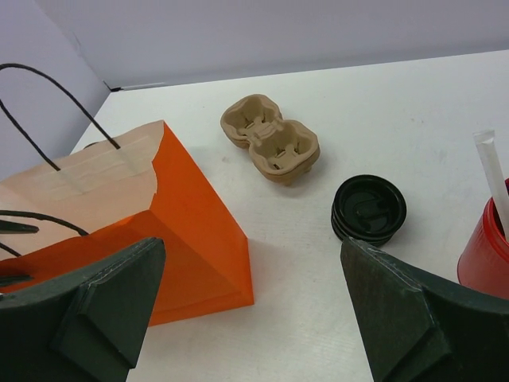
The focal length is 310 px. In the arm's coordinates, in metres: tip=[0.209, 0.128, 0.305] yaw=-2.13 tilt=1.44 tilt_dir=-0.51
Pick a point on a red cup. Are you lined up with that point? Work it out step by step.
Red cup: pixel (483, 264)
Where the gripper would land, going straight down: (326, 328)
Gap right in the image ≈ 0.171 m
Gap up in the image ≈ 0.038 m
Image right, in the arm's axes = (cos(yaw), sin(yaw)) = (cos(-2.13), sin(-2.13)) = (-0.531, -0.848)
Image up, in the arm's axes = (-sin(yaw), cos(yaw)) = (0.848, -0.531)
Move = gap right × image right + gap up × image up = 0.171 × (-0.531, -0.848) + 0.038 × (0.848, -0.531) = (-0.059, -0.165) m
Target = tip + move = (0.209, 0.128) + (-0.059, -0.165) = (0.150, -0.037) m
Distance to move = √((-0.059)² + (-0.165)²) = 0.175 m
Lined up (within 0.02 m)? 0.175 ≥ 0.02, so no
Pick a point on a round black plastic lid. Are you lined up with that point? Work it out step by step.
Round black plastic lid: pixel (370, 206)
Where the gripper would land, going straight down: (326, 328)
Gap right in the image ≈ 0.080 m
Gap up in the image ≈ 0.140 m
Image right, in the arm's axes = (cos(yaw), sin(yaw)) = (cos(-2.13), sin(-2.13)) = (-0.531, -0.848)
Image up, in the arm's axes = (-sin(yaw), cos(yaw)) = (0.848, -0.531)
Move = gap right × image right + gap up × image up = 0.080 × (-0.531, -0.848) + 0.140 × (0.848, -0.531) = (0.076, -0.142) m
Target = tip + move = (0.209, 0.128) + (0.076, -0.142) = (0.285, -0.014) m
Distance to move = √(0.076² + (-0.142)²) = 0.161 m
Lined up (within 0.02 m)? 0.161 ≥ 0.02, so no
